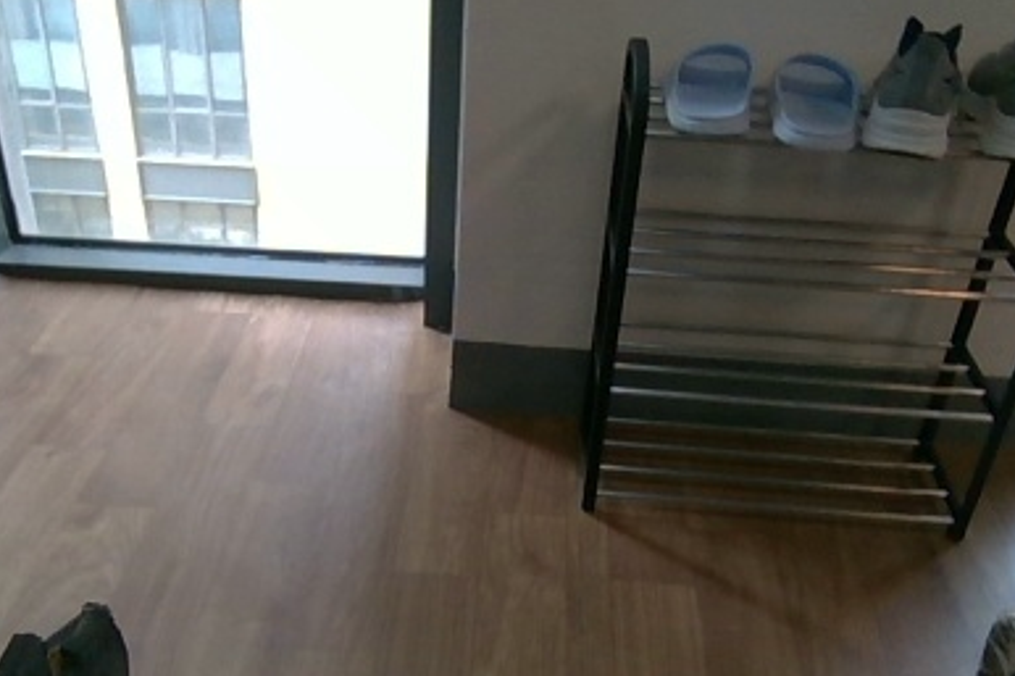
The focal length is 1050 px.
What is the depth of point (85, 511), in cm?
125.9
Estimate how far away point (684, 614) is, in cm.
109.0
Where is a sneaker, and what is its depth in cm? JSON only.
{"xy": [913, 93], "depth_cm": 105.9}
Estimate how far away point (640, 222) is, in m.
1.341
